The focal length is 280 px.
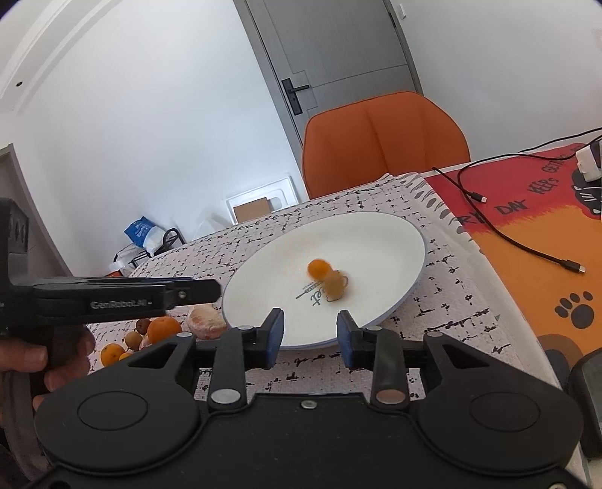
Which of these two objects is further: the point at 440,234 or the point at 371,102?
the point at 371,102

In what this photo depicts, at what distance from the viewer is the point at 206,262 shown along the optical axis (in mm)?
466

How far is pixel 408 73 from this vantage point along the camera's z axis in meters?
1.391

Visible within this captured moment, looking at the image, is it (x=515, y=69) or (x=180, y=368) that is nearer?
(x=180, y=368)

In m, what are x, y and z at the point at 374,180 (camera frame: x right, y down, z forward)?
(0.185, -0.194, 0.770)

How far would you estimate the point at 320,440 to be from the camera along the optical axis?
0.044 metres

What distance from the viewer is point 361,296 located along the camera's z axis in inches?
10.18

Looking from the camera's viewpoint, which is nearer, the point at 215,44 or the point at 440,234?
the point at 440,234

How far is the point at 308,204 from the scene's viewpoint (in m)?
0.539

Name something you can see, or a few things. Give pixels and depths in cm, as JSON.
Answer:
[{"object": "peeled citrus", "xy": [205, 320], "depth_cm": 29.2}]

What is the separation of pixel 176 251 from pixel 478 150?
1.268m

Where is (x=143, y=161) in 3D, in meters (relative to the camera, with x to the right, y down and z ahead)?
(-1.205, -0.629, 1.717)

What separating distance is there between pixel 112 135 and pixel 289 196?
4.788 feet

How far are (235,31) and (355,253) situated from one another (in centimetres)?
173.6

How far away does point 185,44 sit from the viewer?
1.329 meters

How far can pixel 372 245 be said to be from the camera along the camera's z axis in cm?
30.8

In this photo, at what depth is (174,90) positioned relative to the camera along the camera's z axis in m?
1.481

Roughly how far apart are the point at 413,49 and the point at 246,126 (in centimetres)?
113.6
